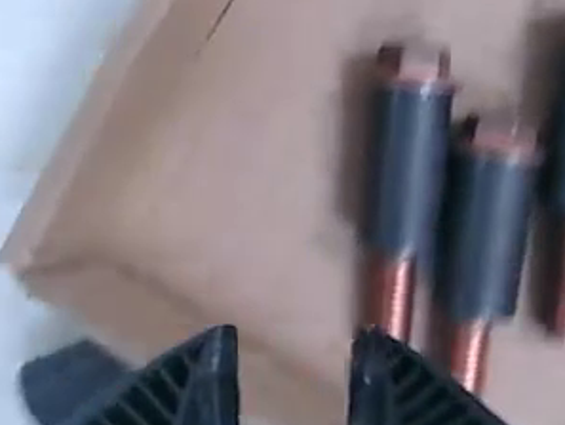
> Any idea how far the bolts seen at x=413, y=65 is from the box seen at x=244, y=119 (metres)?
0.042
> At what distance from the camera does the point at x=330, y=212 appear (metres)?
0.204
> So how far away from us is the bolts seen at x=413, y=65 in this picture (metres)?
0.188
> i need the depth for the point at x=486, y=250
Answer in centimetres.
18.9
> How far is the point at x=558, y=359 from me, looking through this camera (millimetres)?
203
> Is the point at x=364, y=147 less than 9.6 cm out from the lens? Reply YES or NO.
NO
